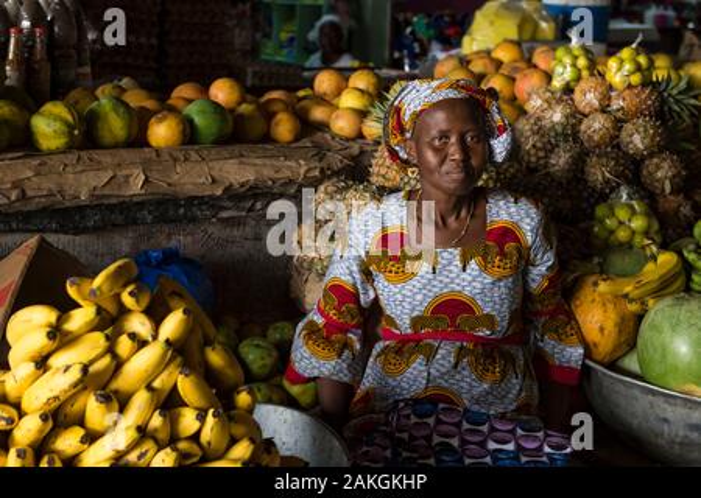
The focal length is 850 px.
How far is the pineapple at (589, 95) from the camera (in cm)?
355.1
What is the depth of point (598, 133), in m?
3.447
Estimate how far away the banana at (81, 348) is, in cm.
147.3
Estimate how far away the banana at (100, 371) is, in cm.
145.6
